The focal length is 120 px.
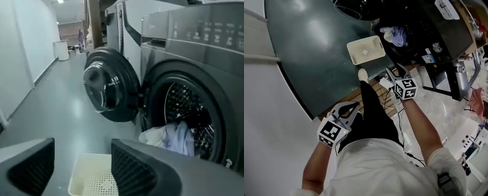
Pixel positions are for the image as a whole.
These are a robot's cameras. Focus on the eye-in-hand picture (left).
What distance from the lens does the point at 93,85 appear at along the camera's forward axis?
66.3 cm

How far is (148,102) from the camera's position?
1.938ft

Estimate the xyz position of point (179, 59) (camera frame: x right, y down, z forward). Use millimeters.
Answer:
(173, -105, 345)

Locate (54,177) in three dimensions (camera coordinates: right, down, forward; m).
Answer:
(-0.396, 0.542, 0.623)

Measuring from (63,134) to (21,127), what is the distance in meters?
0.507

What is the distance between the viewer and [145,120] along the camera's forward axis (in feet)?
2.142

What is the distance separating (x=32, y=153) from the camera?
0.057 m

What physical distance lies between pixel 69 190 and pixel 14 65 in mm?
1661

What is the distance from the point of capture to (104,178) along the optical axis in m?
0.676

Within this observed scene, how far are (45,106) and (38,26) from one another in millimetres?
2328

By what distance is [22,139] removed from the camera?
0.814 metres

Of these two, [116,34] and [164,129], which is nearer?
[164,129]

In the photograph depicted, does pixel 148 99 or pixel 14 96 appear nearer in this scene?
pixel 148 99

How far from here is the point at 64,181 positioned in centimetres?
62.0

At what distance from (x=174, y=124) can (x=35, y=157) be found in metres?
0.605

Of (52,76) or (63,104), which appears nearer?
(63,104)

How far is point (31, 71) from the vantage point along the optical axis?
5.590 ft
